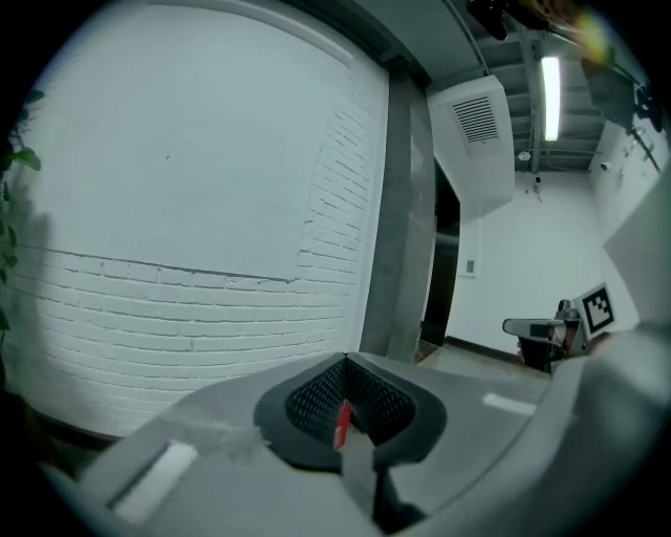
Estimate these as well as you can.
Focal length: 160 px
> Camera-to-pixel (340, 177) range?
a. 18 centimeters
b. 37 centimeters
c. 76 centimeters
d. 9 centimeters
c
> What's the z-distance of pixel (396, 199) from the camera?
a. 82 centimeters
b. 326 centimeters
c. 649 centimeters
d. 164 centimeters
a
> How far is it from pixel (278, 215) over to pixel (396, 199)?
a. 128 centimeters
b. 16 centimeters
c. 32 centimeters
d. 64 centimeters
d
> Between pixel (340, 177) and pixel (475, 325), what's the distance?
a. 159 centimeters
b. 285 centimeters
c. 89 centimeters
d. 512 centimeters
b
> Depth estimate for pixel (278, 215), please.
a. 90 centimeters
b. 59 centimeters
b
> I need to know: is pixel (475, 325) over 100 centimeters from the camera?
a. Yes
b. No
a
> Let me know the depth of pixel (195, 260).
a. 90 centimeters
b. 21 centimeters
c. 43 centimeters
c
